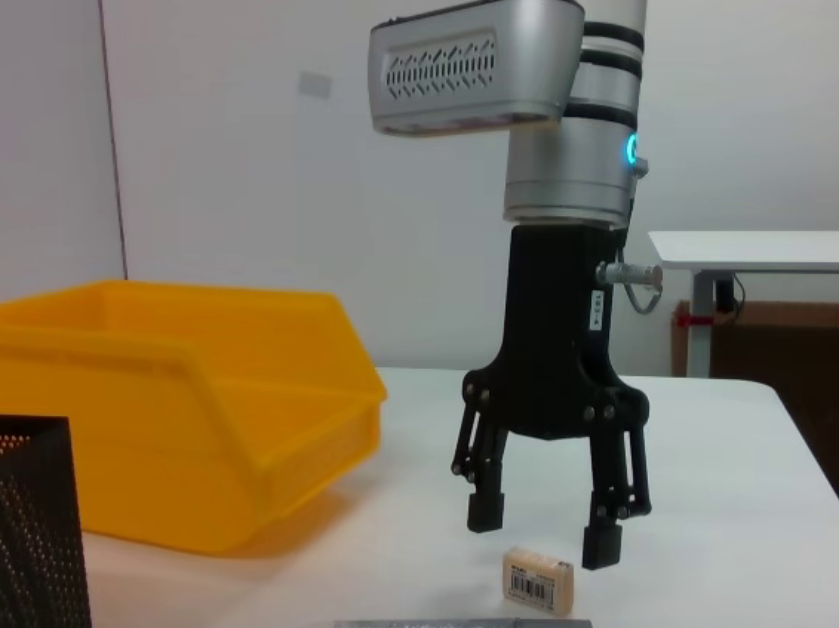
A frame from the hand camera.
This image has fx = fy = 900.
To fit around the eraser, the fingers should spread 3.4 centimetres.
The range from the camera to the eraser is 41.5 centimetres.
